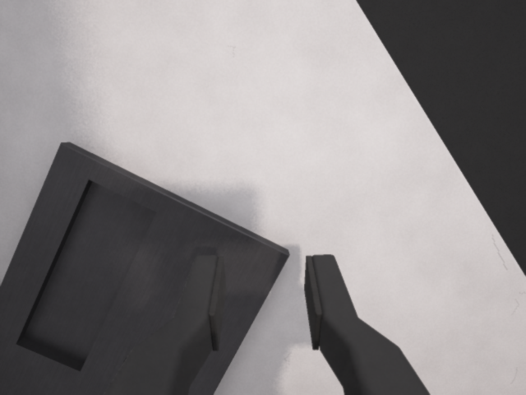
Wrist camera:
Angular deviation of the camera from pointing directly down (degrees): 10
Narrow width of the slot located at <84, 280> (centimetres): 3.1
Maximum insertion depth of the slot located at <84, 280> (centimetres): 0.5
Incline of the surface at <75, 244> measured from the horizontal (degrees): 0
